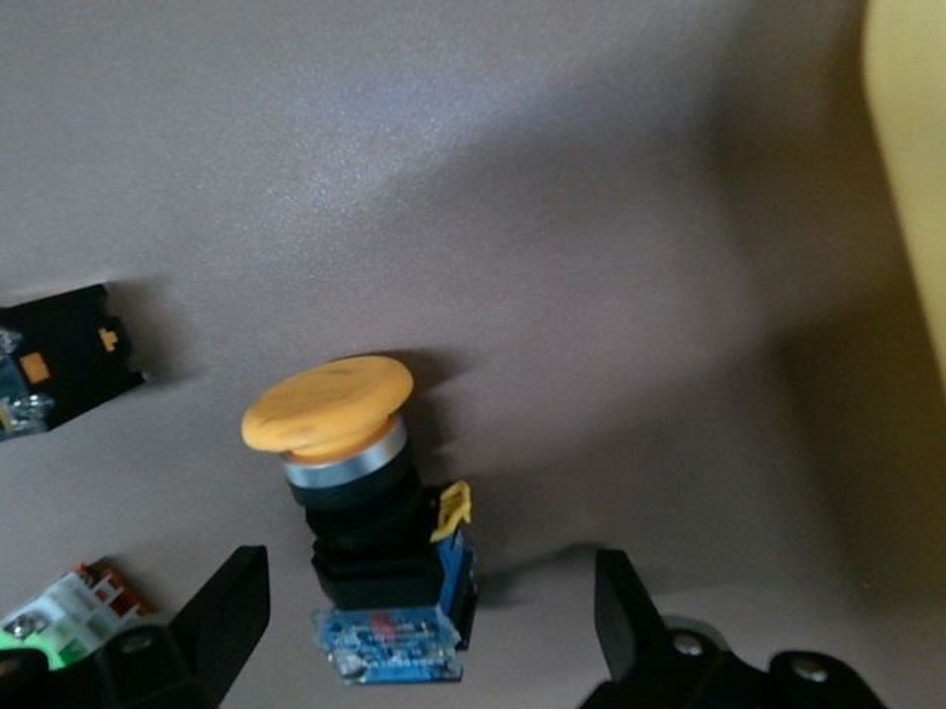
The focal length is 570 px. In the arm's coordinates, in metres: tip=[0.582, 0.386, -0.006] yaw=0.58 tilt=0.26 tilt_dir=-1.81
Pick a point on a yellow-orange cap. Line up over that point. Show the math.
Yellow-orange cap: pixel (330, 409)
Where the gripper would land: (439, 564)
Offset right in the image ≈ -0.015 m
Offset up in the image ≈ 0.060 m
Image right, in the arm's axes = (cos(yaw), sin(yaw)) = (cos(0.58), sin(0.58)) = (0.836, 0.548)
Image up, in the arm's axes = (-sin(yaw), cos(yaw)) = (-0.548, 0.836)
Move = offset right × image right + offset up × image up = -0.015 × (0.836, 0.548) + 0.060 × (-0.548, 0.836) = (-0.045, 0.042) m
Goal = tip + move = (0.582, 0.386) + (-0.045, 0.042) = (0.537, 0.428) m
Distance to move = √((-0.045)² + 0.042²) = 0.062 m
Lined up to begin with (within 0.02 m)? 0.062 ≥ 0.02, so no
